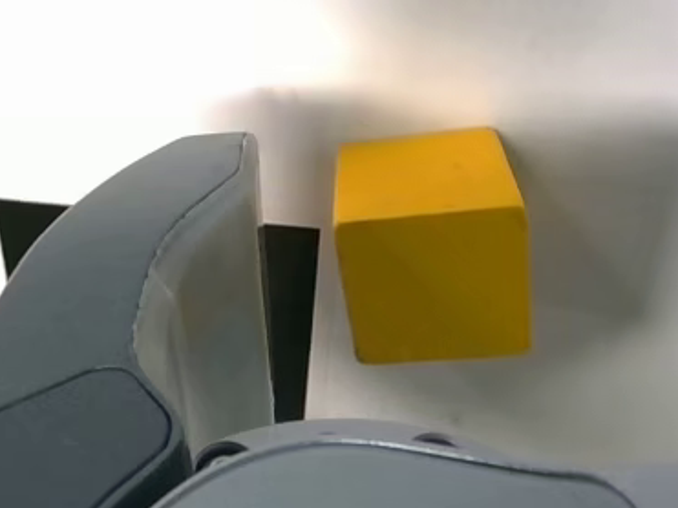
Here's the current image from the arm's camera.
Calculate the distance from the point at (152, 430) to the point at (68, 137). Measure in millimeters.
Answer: 141 millimetres.
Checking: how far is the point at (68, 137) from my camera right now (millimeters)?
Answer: 187 millimetres.
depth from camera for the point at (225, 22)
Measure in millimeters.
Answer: 169 millimetres.
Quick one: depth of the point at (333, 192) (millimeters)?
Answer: 194 millimetres.
